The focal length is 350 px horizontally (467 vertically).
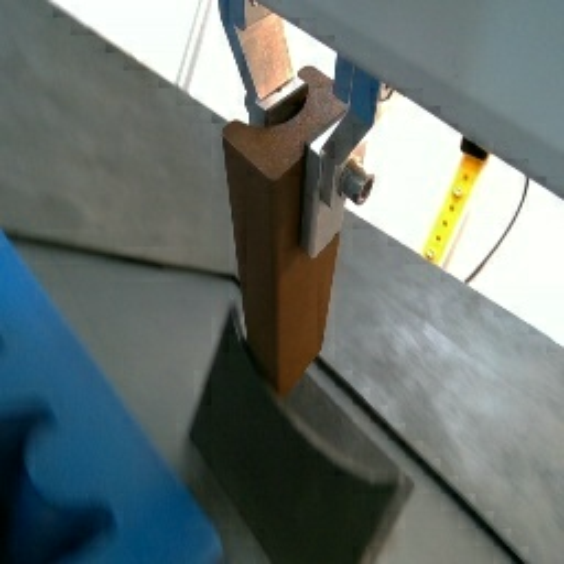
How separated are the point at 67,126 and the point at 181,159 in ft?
0.487

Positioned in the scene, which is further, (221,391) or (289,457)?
(221,391)

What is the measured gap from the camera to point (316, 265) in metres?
0.151

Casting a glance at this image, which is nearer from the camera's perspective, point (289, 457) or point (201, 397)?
point (289, 457)

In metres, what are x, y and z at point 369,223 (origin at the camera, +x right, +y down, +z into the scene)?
(0.146, -0.071, 0.539)

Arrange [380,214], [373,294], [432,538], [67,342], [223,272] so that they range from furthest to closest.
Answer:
[380,214], [223,272], [373,294], [432,538], [67,342]

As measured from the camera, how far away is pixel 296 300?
152 mm

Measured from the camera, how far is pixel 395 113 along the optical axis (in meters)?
0.621

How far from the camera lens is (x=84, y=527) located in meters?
0.107

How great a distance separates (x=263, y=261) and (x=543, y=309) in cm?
52.1

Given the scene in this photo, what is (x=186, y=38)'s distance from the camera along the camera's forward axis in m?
1.006

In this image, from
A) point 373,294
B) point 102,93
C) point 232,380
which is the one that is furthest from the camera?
point 373,294

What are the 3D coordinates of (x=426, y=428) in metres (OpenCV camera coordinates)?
(0.161, 0.115, 0.366)

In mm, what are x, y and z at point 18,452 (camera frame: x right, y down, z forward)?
(-93, 46, 124)

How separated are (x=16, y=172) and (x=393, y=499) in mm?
361

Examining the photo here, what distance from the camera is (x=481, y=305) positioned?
439mm

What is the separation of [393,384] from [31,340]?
354 mm

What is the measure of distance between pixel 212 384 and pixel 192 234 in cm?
27.7

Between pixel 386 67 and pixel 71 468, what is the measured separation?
125 millimetres

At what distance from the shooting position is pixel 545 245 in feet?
1.606

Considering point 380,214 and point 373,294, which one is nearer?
point 373,294

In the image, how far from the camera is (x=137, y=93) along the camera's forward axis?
0.436 meters

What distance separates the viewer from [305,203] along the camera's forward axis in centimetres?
12.0
